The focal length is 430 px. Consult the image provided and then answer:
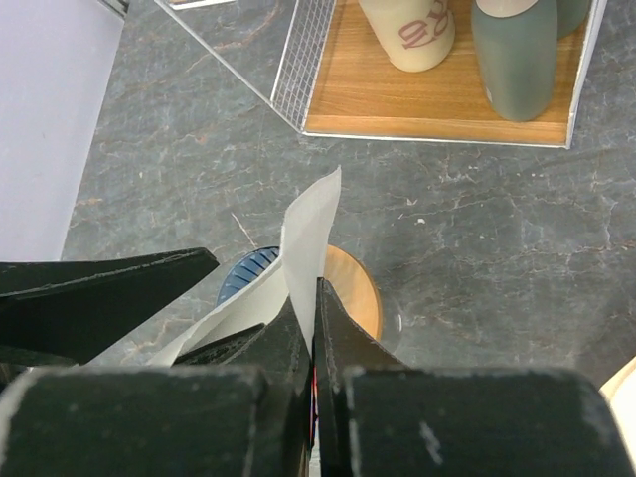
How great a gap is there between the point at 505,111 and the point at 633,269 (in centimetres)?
18.1

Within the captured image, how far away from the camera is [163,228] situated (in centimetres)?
63.1

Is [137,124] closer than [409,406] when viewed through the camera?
No

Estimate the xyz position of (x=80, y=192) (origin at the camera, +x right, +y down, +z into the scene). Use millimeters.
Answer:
(-410, -80, 739)

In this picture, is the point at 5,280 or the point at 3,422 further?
the point at 5,280

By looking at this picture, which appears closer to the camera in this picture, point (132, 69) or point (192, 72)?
point (192, 72)

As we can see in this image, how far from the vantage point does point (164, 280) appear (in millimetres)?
168

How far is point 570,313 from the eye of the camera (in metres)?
0.382

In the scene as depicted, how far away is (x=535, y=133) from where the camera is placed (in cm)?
41.4

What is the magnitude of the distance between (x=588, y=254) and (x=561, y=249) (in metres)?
0.022

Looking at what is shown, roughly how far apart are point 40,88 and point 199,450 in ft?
2.873

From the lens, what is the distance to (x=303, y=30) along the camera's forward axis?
0.506m

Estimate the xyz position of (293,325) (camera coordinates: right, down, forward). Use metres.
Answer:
(-0.006, 0.020, 0.101)

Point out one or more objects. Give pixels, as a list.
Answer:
- coffee filter [307,234]

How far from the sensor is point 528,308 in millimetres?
399

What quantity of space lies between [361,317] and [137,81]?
2.046 ft

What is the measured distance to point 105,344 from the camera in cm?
17.2

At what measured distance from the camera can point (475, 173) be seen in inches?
17.50
